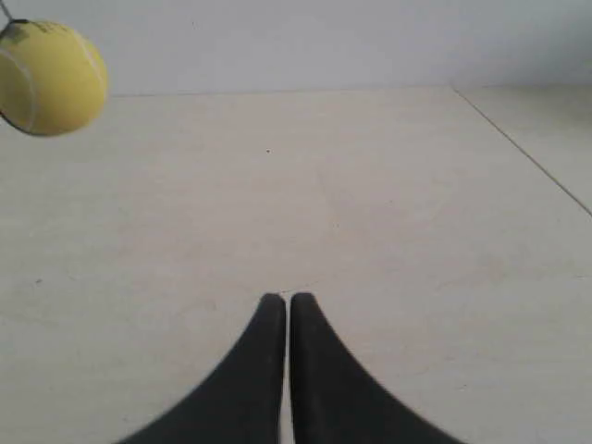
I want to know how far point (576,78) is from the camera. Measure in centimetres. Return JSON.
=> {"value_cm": 74.8}
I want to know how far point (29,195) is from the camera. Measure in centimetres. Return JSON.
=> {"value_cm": 45.3}
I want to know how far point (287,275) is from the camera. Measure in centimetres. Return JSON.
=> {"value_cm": 37.1}
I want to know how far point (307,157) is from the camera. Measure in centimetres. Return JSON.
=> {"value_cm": 52.9}
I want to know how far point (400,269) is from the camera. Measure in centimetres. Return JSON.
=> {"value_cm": 38.0}
